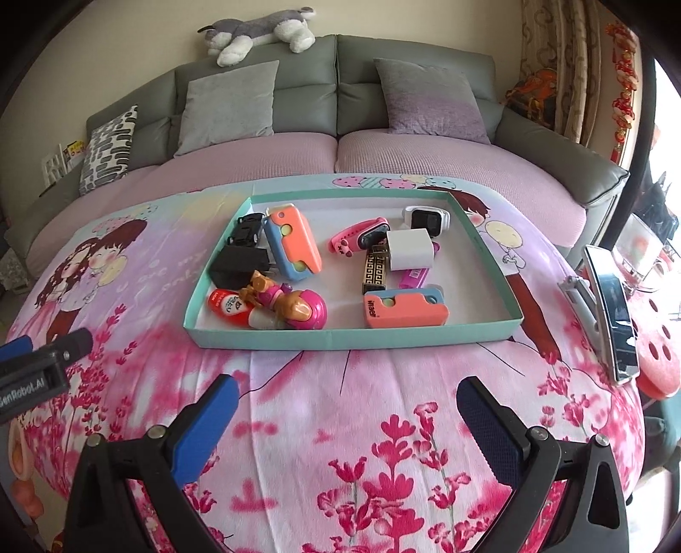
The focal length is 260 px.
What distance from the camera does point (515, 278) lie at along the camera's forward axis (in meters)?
0.249

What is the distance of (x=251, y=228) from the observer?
0.944ft

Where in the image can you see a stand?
(585, 309)

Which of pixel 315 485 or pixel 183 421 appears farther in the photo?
pixel 315 485

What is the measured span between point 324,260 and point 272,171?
15.13 inches

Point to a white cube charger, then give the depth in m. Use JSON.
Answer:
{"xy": [408, 249], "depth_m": 0.235}

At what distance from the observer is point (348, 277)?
261 mm

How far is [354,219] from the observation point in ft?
1.089

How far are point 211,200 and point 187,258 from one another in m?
0.169

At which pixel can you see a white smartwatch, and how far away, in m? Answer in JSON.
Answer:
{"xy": [425, 219], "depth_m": 0.292}

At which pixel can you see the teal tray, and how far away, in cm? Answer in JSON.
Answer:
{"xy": [481, 251], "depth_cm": 26.2}

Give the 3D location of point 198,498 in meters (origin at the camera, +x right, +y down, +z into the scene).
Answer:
(-0.100, 0.135, 0.118)

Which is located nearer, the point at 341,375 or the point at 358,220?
the point at 341,375

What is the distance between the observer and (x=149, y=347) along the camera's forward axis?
20.5cm

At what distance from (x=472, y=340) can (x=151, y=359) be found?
29.2 centimetres

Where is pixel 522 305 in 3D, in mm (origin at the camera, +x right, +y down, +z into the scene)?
(182, 5, 226)

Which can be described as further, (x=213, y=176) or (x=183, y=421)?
(x=213, y=176)

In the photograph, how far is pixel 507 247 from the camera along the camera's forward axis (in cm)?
28.6

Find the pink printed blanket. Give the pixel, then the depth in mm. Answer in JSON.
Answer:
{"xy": [340, 408], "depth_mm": 174}

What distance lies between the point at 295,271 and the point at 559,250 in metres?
0.856

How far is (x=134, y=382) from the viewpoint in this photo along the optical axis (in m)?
0.176

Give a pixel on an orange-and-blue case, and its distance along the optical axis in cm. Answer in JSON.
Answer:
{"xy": [294, 242], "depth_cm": 23.9}

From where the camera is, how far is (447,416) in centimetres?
16.4
